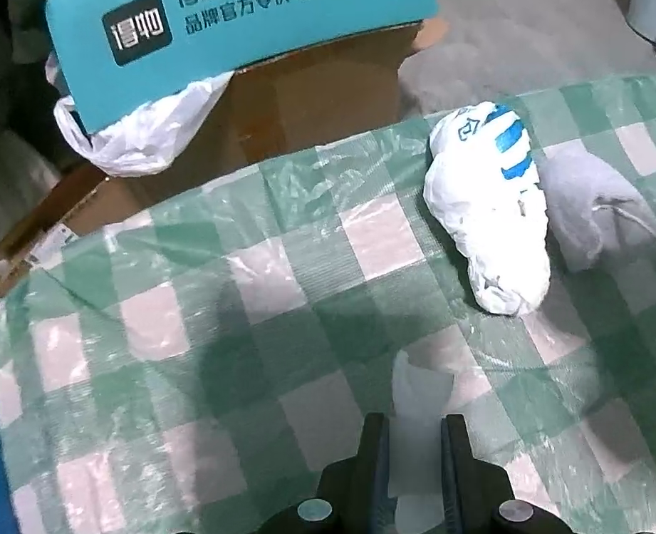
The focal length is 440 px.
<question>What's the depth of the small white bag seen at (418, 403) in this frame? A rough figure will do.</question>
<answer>around 124 mm</answer>
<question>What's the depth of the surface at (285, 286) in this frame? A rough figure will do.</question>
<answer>around 198 mm</answer>
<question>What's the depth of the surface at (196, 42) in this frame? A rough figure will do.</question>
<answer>around 324 mm</answer>
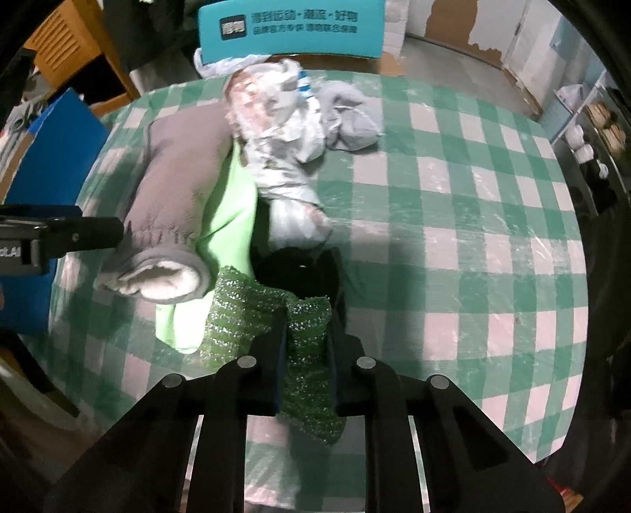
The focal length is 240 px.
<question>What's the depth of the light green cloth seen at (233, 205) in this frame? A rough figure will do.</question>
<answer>around 158 mm</answer>
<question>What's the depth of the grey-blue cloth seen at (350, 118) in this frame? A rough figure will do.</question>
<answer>around 167 mm</answer>
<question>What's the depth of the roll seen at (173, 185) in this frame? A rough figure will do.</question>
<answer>around 144 mm</answer>
